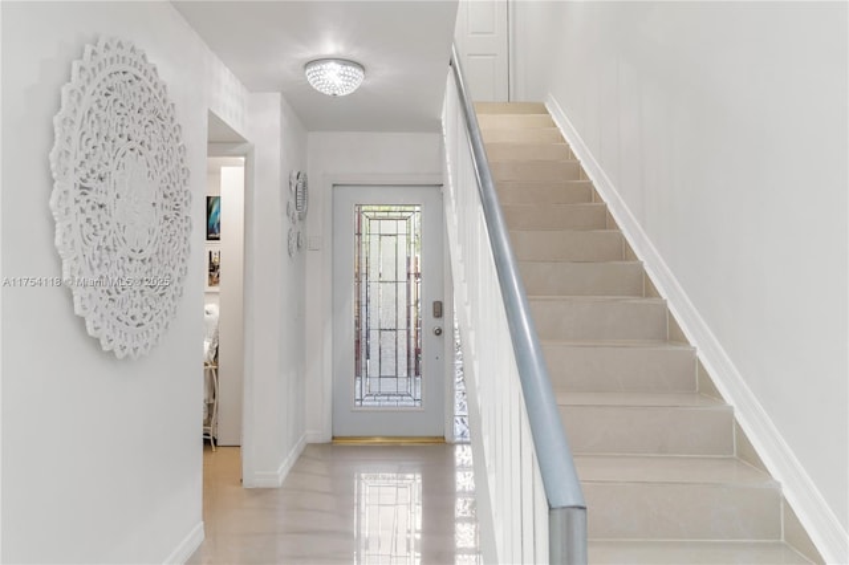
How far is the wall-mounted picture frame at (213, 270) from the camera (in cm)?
458.6
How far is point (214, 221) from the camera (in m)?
4.598
